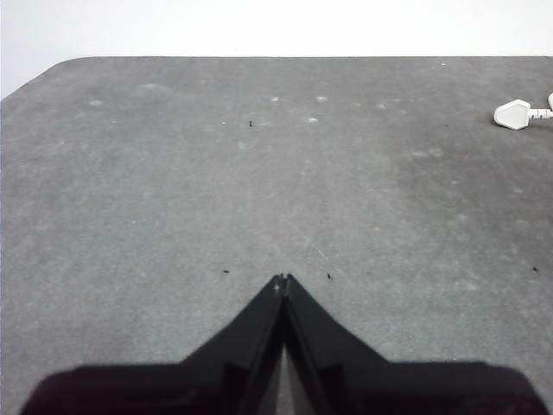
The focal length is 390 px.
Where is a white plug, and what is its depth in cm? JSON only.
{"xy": [517, 113], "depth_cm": 45.6}
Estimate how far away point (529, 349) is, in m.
0.227
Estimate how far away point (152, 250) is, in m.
0.289
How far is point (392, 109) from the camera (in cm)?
50.3
